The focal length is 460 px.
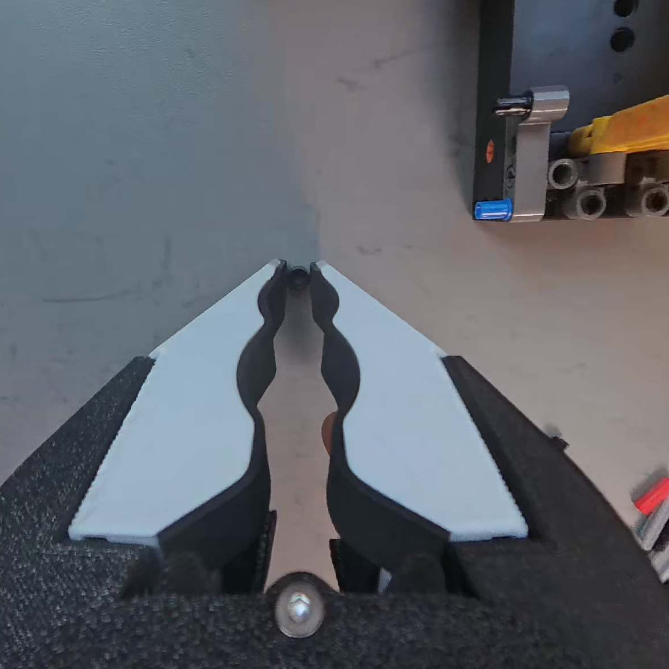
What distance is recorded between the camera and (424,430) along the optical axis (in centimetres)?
8.1

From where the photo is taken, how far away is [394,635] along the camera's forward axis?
52 millimetres

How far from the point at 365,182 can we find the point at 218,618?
12.8 centimetres

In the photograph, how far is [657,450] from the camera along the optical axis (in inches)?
7.01

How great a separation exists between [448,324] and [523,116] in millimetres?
70

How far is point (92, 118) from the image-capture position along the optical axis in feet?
0.452

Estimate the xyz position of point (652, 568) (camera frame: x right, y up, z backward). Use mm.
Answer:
(41, -30, -64)

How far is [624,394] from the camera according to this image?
0.563ft

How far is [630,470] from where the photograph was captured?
18.0 cm

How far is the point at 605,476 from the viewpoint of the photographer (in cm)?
18.0

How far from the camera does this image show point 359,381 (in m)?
0.091

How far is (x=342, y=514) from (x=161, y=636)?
0.111 ft

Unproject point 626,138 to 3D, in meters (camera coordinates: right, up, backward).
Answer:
(0.062, 0.042, -0.101)

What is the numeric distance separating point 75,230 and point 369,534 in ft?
0.442

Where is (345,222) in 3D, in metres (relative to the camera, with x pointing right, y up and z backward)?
(0.003, 0.037, -0.151)

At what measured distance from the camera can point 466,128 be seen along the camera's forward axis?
0.145 meters
